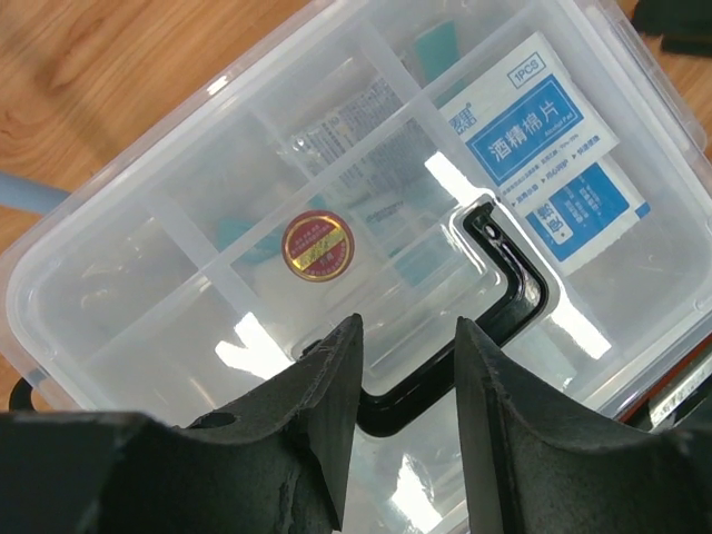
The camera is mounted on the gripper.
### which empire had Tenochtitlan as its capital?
Tenochtitlan was the capital of the Aztec Empire.

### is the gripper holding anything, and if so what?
The fingers are open around the black handle on the box, but I can't tell if they're touching it.

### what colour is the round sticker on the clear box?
dark red and gold

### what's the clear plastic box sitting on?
a wood-grain surface

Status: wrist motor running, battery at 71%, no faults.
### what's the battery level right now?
71%

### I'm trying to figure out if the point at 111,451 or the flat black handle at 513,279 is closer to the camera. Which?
The point at 111,451 is closer to the camera.

